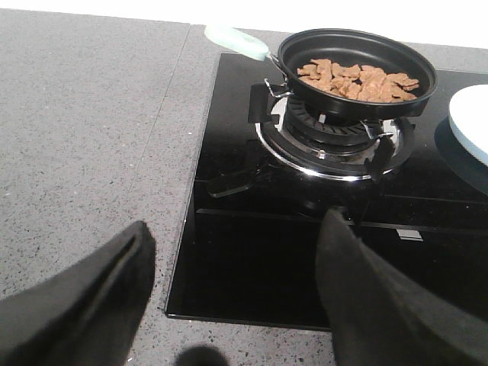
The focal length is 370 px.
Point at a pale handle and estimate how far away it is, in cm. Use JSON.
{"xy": [231, 38], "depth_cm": 35.4}
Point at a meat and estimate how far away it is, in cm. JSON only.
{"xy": [367, 83], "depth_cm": 39.2}
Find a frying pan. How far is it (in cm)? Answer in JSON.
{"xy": [349, 47], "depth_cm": 45.8}
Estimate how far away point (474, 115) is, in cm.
46.6
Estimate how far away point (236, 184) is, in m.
0.377
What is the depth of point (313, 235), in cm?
33.6
